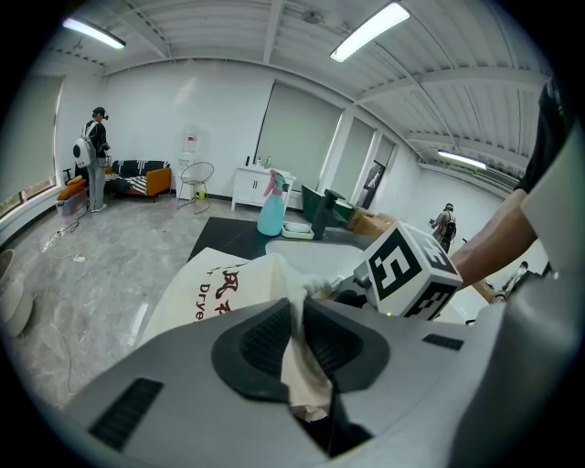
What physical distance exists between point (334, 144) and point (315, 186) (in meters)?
0.995

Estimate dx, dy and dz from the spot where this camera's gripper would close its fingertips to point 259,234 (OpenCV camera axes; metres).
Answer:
(-0.114, -0.049, 0.318)

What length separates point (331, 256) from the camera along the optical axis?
0.478 metres

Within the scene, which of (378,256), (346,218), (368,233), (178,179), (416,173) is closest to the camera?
(378,256)

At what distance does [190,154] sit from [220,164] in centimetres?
56.8

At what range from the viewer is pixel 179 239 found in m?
1.269

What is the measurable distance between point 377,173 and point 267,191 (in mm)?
4131

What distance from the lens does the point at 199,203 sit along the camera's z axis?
213.7 cm

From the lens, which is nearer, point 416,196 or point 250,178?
point 250,178

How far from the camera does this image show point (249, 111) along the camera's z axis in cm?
190.4

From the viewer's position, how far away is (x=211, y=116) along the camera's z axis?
5.788ft

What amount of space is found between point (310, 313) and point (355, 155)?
3.623 m

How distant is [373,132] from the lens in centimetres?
261.8

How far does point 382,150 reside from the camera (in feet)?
9.462

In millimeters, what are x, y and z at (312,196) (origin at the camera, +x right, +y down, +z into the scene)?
(353, -657, 2444)

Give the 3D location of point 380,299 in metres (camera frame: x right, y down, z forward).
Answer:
(0.080, 0.061, 0.106)

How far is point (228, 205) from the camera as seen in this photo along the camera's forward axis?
7.817ft

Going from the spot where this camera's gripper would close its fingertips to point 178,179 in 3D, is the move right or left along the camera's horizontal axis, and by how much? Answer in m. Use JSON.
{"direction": "left", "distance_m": 1.970}

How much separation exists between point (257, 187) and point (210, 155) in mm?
1120

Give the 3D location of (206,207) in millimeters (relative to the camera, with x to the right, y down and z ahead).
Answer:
(-1466, -441, 2090)

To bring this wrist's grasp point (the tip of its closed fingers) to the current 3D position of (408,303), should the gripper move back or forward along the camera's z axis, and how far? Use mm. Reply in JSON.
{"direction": "back", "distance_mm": 31}

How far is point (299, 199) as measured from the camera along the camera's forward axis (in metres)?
2.951

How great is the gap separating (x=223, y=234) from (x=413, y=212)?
5226 mm

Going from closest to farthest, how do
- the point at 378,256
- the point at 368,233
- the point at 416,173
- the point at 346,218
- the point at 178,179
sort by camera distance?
the point at 378,256, the point at 178,179, the point at 368,233, the point at 346,218, the point at 416,173

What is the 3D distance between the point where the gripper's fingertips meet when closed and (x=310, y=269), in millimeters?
311

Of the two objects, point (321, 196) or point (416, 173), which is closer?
point (321, 196)

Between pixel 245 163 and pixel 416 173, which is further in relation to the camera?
pixel 416 173
